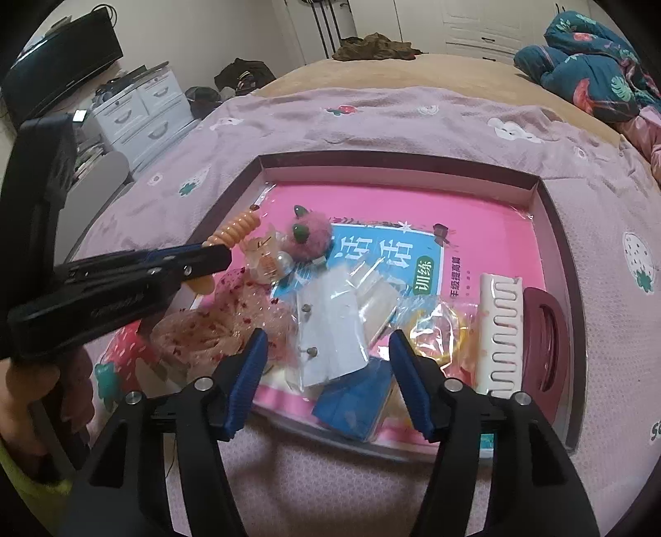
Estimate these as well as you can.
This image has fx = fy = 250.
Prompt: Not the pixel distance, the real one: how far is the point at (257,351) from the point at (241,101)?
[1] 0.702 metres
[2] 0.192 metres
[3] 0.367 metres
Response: [1]

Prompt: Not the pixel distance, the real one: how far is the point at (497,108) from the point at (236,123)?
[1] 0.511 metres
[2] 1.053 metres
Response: [1]

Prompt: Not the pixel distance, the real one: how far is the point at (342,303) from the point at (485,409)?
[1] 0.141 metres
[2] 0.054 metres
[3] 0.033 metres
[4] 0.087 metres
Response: [4]

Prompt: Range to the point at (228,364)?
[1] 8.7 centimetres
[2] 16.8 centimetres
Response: [1]

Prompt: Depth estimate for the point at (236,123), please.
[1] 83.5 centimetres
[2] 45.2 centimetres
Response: [2]

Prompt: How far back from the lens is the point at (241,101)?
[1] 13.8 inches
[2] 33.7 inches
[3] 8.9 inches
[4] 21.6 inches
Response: [4]

